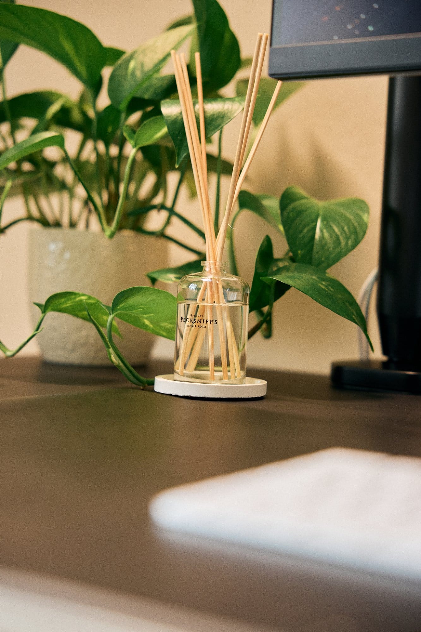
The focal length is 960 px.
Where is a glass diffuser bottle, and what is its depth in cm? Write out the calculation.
Position in the image: (212, 326)
Opposite edges: (209, 382), (214, 262)
Size in pixels = √((214 − 209)² + (382 − 262)²) = 120 px
Actual size ≈ 9.8 cm
Depth = focal length × actual size ÷ size in pixels = 960 × 9.8 ÷ 120 = 78.4 cm
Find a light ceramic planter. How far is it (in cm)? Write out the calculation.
Position in the image: (94, 280)
Opposite edges: (79, 363), (97, 233)
Size in pixels = √((97 − 79)² + (363 − 233)²) = 131 px
Actual size ≈ 13.1 cm
Depth = focal length × actual size ÷ size in pixels = 960 × 13.1 ÷ 131 = 96.0 cm
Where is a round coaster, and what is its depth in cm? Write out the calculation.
Position in the image: (210, 389)
Opposite edges: (153, 386), (265, 390)
Size in pixels = √((265 − 153)² + (390 − 386)²) = 112 px
Actual size ≈ 9.0 cm
Depth = focal length × actual size ÷ size in pixels = 960 × 9.0 ÷ 112 = 77.1 cm
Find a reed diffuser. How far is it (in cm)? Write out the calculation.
Position in the image: (214, 285)
Opposite edges: (209, 381), (260, 33)
Size in pixels = √((260 − 209)² + (381 − 33)²) = 352 px
Actual size ≈ 28.6 cm
Depth = focal length × actual size ÷ size in pixels = 960 × 28.6 ÷ 352 = 78.0 cm
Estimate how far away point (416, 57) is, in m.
0.725
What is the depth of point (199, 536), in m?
0.492
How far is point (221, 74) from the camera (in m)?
0.916
